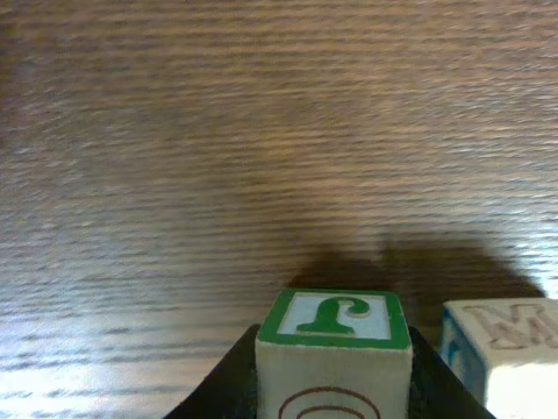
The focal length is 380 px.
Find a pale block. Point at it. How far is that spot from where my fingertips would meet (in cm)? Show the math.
Where the fingertips would meet: at (329, 346), depth ≈ 9.5 cm
Pale block: at (331, 341), depth ≈ 7.6 cm
Ahead = object depth − fingertip depth = 7.6 − 9.5 = -1.9 cm
Right of the fingertips ≈ 0.1 cm
Down from the fingertips ≈ -0.8 cm
Distance = √(ahead² + right² + down²) = √((-1.9)² + 0.1² + (-0.8)²) = 2.1 cm
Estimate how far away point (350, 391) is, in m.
0.07
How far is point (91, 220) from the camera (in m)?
0.10
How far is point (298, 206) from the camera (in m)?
0.10
